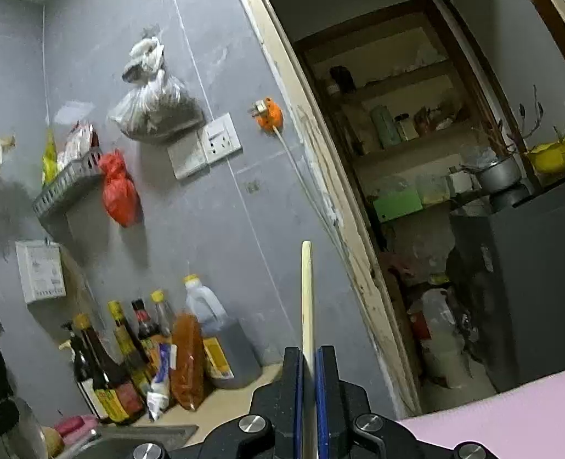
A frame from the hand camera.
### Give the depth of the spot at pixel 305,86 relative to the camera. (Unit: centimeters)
67 centimeters

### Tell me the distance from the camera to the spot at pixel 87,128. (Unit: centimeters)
79 centimeters

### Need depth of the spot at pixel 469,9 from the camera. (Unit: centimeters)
122 centimeters

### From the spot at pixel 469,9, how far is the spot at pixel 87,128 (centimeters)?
171 centimeters

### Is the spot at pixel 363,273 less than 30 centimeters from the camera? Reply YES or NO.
NO

